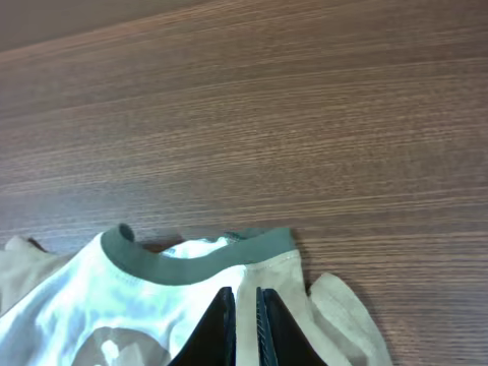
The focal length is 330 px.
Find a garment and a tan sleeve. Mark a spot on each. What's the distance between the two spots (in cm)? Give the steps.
Garment: pixel (104, 305), depth ≈ 20.0 cm
Tan sleeve: pixel (341, 314), depth ≈ 17.3 cm
Gap across the image ≈ 13.7 cm
Depth gap = 20.0 − 17.3 = 2.7 cm
Straight-line distance = √(gap across the image² + depth gap²) = √(13.7² + 2.7²) = 14.0 cm
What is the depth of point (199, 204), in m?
0.229
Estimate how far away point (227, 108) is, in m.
0.256
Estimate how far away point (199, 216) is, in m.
0.226
